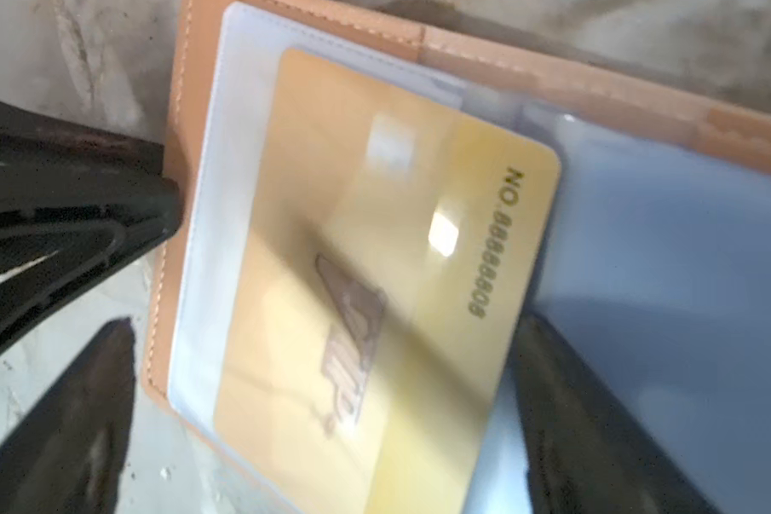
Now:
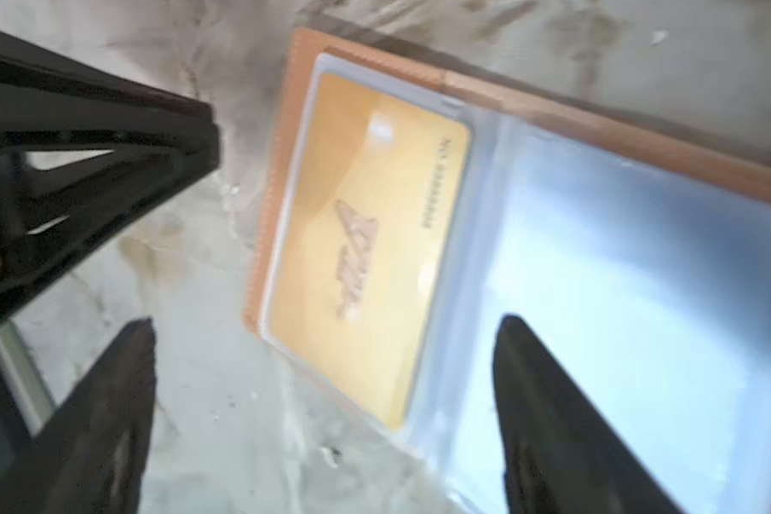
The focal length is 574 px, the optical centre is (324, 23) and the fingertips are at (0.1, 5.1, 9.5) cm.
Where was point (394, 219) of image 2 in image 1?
[414, 294]
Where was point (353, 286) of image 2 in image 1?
[349, 390]
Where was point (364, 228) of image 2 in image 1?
[363, 302]
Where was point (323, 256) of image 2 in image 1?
[299, 333]
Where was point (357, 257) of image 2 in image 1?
[353, 345]
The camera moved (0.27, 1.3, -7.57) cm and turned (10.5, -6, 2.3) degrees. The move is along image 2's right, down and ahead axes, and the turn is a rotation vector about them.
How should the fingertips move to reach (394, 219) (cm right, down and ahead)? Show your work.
Match in image 1: (414, 294)
Lens distortion: small
Corrected for the turn = (414, 294) rotated by (-10.5, 6, -2.3) degrees = (506, 440)
Parallax in y = 440 - 219 = 221 px
Pixels from centre = 440 - 23 = 417 px
Depth = (focal length × move down - pixels from centre × move ahead) / parallax = (574 × 1.3 - 417 × (-7.57)) / 221 = (746.2 - (-3156.69)) / 221 = 3902.89 / 221 = 17.7 cm
Right of the camera ≈ 2.1 cm
Down from the camera ≈ 5.6 cm
From the fingertips = (right, down, depth) - fingertips = (2.1, 5.6, 17.7) - (0.1, 5.1, 9.5) = (2.0, 0.5, 8.2) cm
Between the fingers? no
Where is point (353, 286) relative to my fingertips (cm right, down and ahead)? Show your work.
Match in image 1: (349, 390)
Lens distortion: small
Corrected for the turn = (349, 390) rotated by (-10.5, 6, -2.3) degrees = (438, 563)
Parallax in y = 563 - 286 = 277 px
Pixels from centre = 563 - 23 = 540 px
Depth = (focal length × move down - pixels from centre × move ahead) / parallax = (574 × 1.3 - 540 × (-7.57)) / 277 = (746.2 - (-4087.8)) / 277 = 4834 / 277 = 17.5 cm
Right of the camera ≈ 0.9 cm
Down from the camera ≈ 7.5 cm
From the fingertips = (right, down, depth) - fingertips = (0.9, 7.5, 17.5) - (0.1, 5.1, 9.5) = (0.8, 2.4, 8.0) cm
Between the fingers? no
